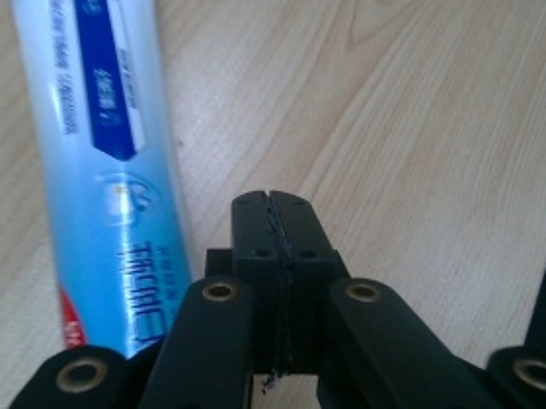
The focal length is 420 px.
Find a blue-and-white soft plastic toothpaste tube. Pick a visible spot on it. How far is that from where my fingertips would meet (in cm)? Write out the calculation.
Where the fingertips would meet: at (278, 257), depth ≈ 11.2 cm
Blue-and-white soft plastic toothpaste tube: at (88, 43), depth ≈ 12.9 cm
Ahead = object depth − fingertip depth = 12.9 − 11.2 = 1.7 cm
Right of the fingertips ≈ -5.6 cm
Down from the fingertips ≈ -6.5 cm
Distance = √(ahead² + right² + down²) = √(1.7² + (-5.6)² + (-6.5)²) = 8.7 cm
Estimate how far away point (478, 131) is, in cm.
16.6
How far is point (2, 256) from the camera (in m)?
0.13
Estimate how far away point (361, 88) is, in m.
0.17
